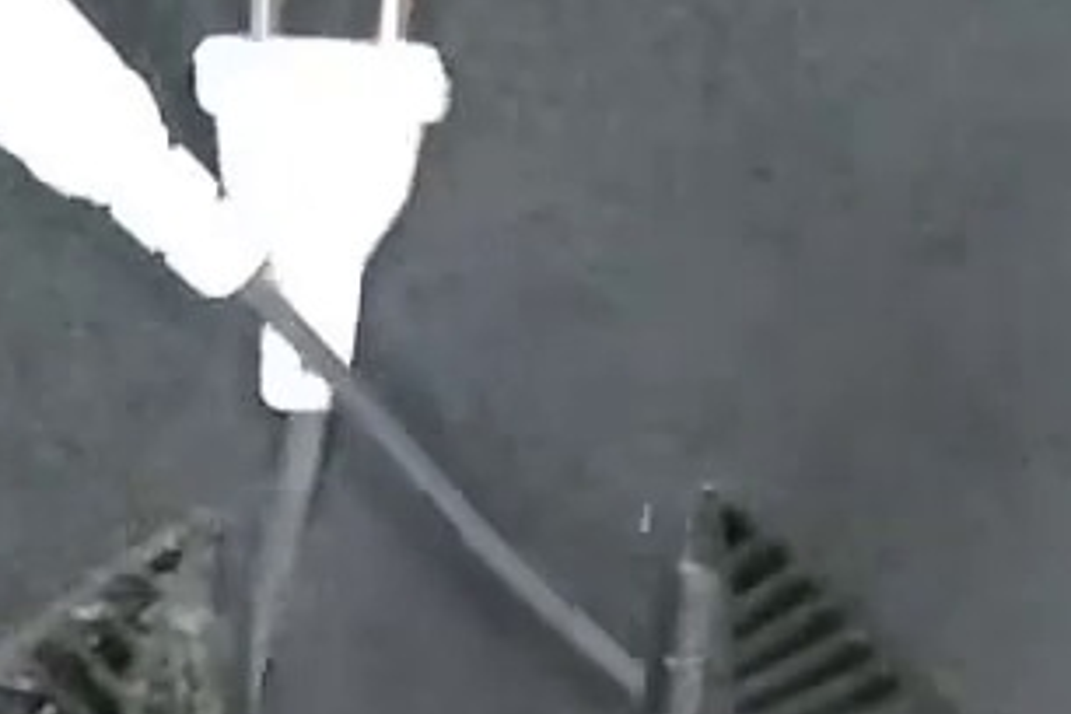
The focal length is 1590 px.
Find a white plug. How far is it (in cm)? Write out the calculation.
Position in the image: (323, 117)
Edges: (197, 71), (417, 153)
Size in the image = √((417 − 197)² + (153 − 71)²) = 235 px
Real size ≈ 2.5 cm
Distance from the camera = focal length × real size ÷ size in the image = 1590 × 2.5 ÷ 235 = 16.9 cm
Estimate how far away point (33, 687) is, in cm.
10.5
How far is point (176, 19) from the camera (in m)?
0.165
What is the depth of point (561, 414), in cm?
19.0
